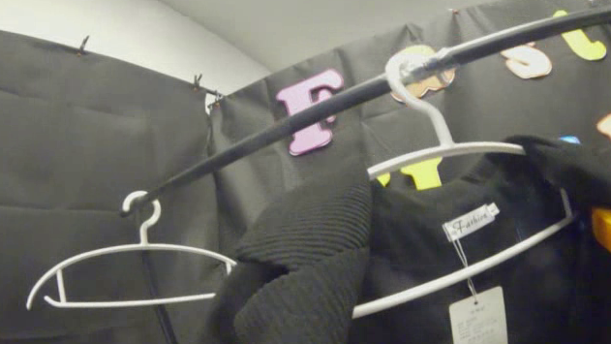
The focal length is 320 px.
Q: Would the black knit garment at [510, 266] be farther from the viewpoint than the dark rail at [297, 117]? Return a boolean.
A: False
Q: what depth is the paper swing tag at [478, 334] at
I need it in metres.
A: 0.185m
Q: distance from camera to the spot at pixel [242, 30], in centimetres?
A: 235.3cm
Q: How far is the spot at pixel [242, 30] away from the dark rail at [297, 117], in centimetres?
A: 249.7cm
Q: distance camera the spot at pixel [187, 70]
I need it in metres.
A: 1.797m
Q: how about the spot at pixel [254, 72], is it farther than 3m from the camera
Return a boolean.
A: False
